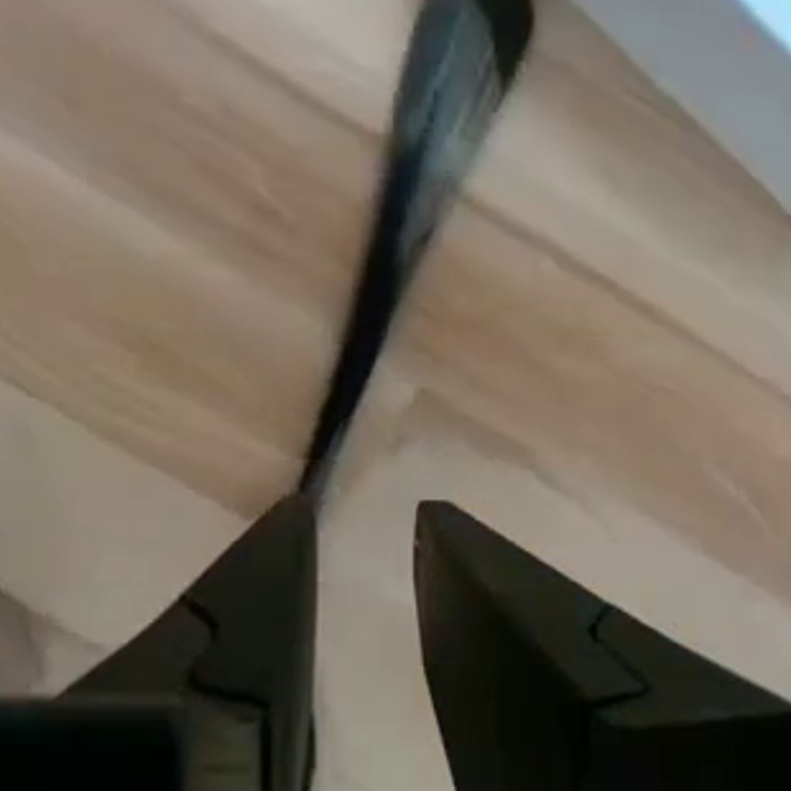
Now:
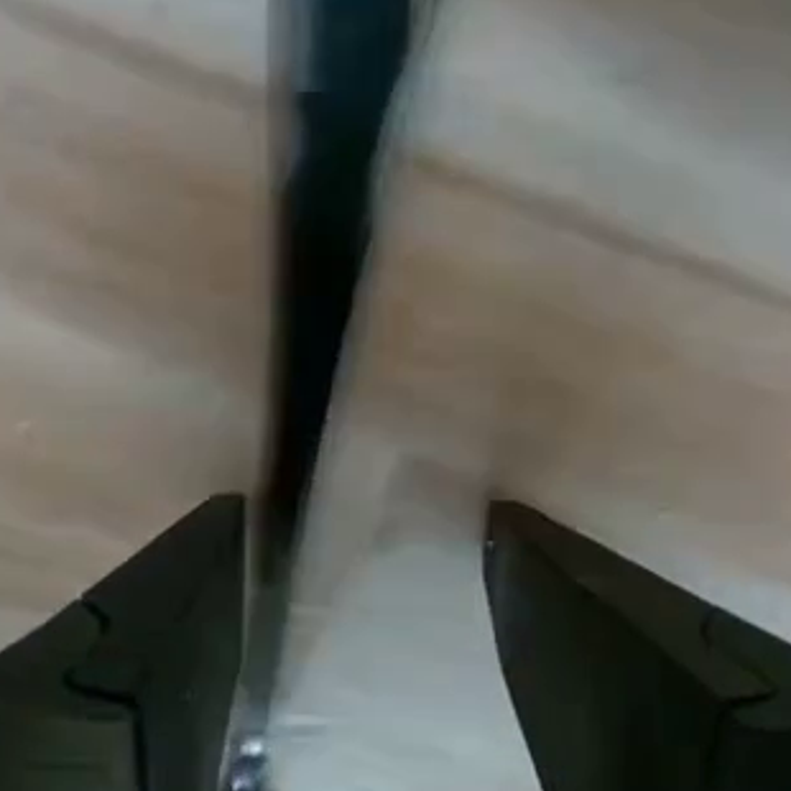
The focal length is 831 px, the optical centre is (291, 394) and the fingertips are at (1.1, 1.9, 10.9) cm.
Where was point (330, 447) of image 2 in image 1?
[372, 377]
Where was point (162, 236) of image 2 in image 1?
[293, 212]
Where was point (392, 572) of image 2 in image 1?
[397, 472]
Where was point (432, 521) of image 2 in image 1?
[431, 441]
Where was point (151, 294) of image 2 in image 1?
[278, 248]
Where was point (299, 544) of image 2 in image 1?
[337, 453]
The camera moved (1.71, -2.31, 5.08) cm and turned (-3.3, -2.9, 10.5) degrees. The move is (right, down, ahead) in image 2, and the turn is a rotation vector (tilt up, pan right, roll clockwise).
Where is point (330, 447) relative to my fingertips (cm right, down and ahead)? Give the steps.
Same point in image 1: (372, 377)
Lens distortion: small
Without the rotation = (372, 377) rotated by (3.3, 2.9, -10.5) degrees = (406, 311)
Parallax in y = 311 - 447 = -136 px
Pixels from centre = 311 - 394 = -83 px
Depth = (focal length · move down - pixels from centre · move ahead) / parallax = (831 · (-2.31) - (-83) · 5.08) / (-136) = (-1919.61 - (-421.64)) / (-136) = -1497.97 / (-136) = 11.0 cm
Right of the camera = (x - centre x) · depth / focal length = (330 - 291) · 11.0 / 831 = 0.5 cm
Down from the camera = (y - centre y) · depth / focal length = (447 - 394) · 11.0 / 831 = 0.7 cm
Offset = (right, down, depth) - fingertips = (0.5, 0.7, 11.0) - (1.1, 1.9, 10.9) = (-0.6, -1.2, 0.1) cm
Between the fingers? maybe
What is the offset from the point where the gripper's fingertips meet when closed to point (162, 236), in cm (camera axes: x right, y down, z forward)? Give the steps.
Same point in image 1: (293, 212)
Lens distortion: small
Without the rotation = (293, 212) rotated by (3.3, 2.9, -10.5) degrees = (297, 160)
Parallax in x = 297 - 162 = 135 px
Pixels from centre = 297 - 291 = 6 px
Depth = (focal length · move right - pixels from centre · move ahead) / parallax = (831 · 1.71 - 6 · 5.08) / 135 = (1421.01 - 30.48) / 135 = 1390.53 / 135 = 10.3 cm
Right of the camera = (x - centre x) · depth / focal length = (162 - 291) · 10.3 / 831 = -1.6 cm
Down from the camera = (y - centre y) · depth / focal length = (236 - 394) · 10.3 / 831 = -2.0 cm
Offset = (right, down, depth) - fingertips = (-1.6, -2.0, 10.3) - (1.1, 1.9, 10.9) = (-2.7, -3.9, -0.6) cm
Between the fingers? no
